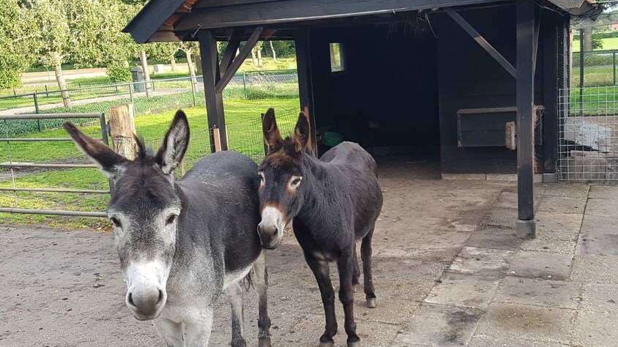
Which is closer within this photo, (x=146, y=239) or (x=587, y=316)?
(x=146, y=239)

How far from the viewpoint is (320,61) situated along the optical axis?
11.9 meters

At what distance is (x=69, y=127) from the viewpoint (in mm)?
3198

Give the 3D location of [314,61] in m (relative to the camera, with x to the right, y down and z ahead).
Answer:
(0.12, -2.17, 11.75)

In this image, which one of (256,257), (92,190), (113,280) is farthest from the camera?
(92,190)

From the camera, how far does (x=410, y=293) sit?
5.43 m

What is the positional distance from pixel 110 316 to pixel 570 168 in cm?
763

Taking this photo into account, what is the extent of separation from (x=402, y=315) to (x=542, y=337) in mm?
1103

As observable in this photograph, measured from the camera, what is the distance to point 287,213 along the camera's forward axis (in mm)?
3839

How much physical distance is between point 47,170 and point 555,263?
445 inches

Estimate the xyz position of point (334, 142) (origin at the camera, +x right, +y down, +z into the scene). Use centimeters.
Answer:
(50, -60, 1169)

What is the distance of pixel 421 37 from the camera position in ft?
37.4

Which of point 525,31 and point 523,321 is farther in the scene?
point 525,31

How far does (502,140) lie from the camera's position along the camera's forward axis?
9.56 meters

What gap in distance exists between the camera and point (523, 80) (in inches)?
262

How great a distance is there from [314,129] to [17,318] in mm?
6278

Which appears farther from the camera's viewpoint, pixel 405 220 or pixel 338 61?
pixel 338 61

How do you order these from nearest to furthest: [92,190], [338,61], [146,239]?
[146,239]
[92,190]
[338,61]

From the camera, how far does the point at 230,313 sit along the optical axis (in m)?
5.04

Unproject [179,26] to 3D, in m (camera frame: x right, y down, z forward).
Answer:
(-1.70, -1.95, 8.10)

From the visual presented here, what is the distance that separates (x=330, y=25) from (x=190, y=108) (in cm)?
1635

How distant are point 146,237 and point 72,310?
3.37m

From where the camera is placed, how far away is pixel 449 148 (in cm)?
1023
